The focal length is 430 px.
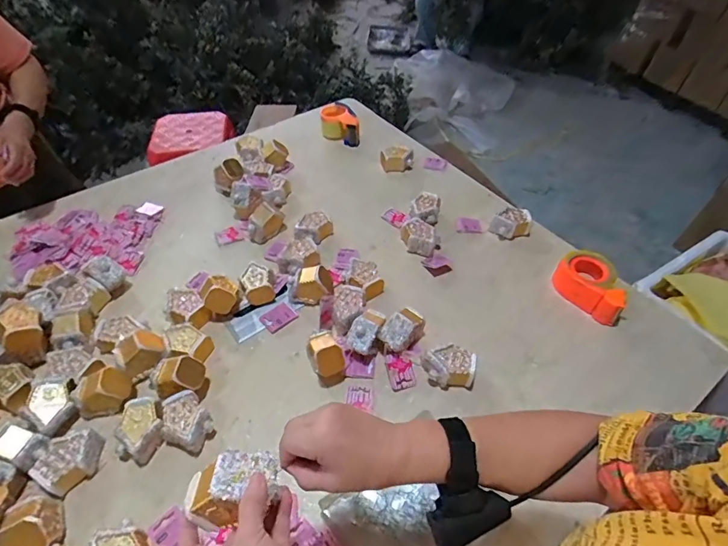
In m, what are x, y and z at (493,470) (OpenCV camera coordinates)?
(0.118, 0.180, 0.387)

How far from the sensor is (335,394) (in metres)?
0.711

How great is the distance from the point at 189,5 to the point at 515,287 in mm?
2252

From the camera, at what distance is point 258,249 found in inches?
36.64

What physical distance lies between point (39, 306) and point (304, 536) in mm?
602

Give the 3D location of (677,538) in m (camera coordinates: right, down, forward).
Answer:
(0.183, 0.155, 0.248)

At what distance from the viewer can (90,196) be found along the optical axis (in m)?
0.980

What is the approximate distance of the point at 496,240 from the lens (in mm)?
953

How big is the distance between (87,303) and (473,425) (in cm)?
70.4

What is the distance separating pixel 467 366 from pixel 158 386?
49.5 centimetres

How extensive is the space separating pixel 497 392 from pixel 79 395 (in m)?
0.662

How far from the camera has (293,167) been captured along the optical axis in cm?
111.4

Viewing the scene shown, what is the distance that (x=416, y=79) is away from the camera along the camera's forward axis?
8.417 ft

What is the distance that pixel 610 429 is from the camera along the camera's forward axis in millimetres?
369

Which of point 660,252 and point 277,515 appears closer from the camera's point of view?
point 277,515

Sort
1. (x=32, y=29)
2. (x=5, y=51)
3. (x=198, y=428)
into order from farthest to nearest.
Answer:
(x=32, y=29) → (x=5, y=51) → (x=198, y=428)

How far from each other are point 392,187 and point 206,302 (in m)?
0.567

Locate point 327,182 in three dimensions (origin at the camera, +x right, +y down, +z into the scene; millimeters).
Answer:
(-94, -233, 1091)

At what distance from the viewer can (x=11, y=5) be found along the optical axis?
192.3 cm

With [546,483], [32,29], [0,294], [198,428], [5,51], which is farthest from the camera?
[32,29]

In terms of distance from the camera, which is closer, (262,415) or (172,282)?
(262,415)

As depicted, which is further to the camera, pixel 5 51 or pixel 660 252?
pixel 660 252

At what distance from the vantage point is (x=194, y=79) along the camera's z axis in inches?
88.96
